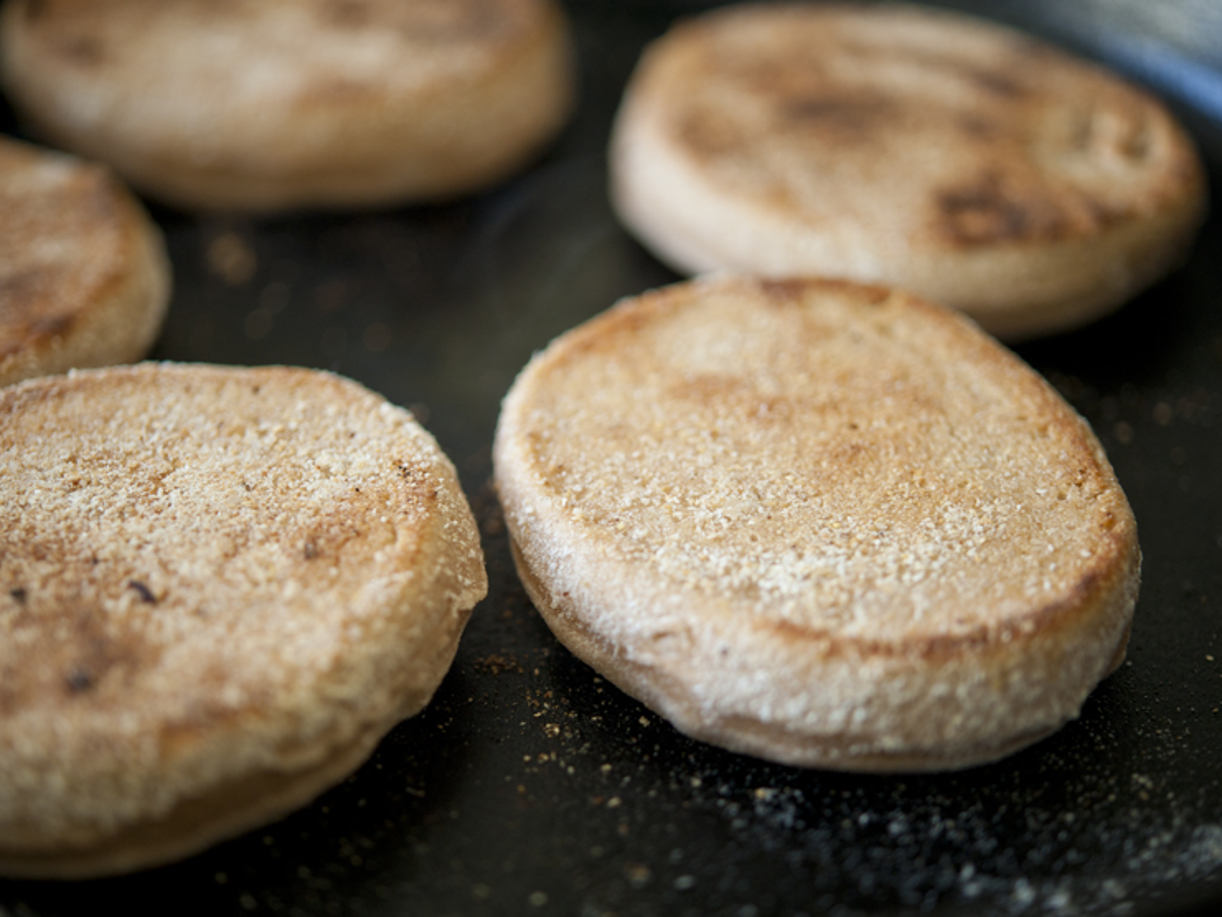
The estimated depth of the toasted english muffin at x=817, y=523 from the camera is 224 millimeters.
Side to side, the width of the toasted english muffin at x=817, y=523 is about 87 millimeters.
